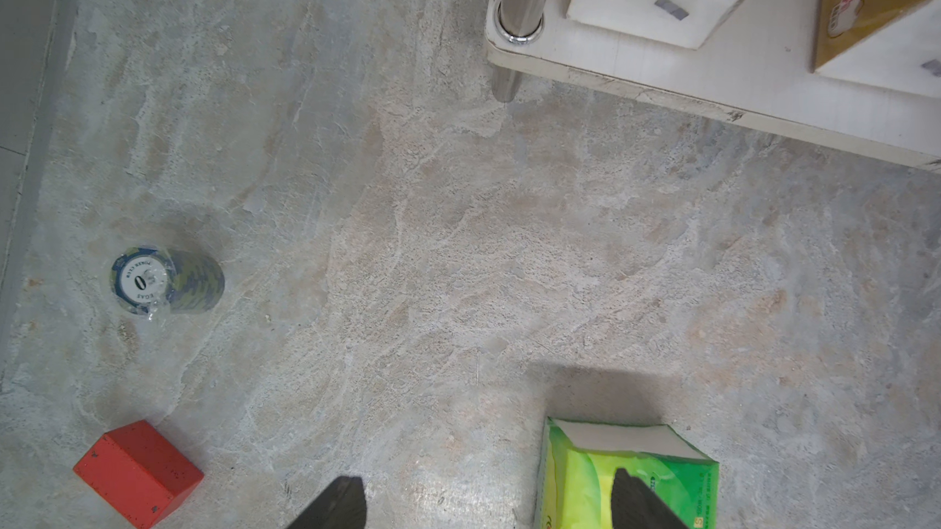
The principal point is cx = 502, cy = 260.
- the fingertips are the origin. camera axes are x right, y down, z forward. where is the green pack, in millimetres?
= 57, 44, 122
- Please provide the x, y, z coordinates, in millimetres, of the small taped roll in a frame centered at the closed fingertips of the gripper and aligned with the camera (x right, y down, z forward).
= -198, -53, 122
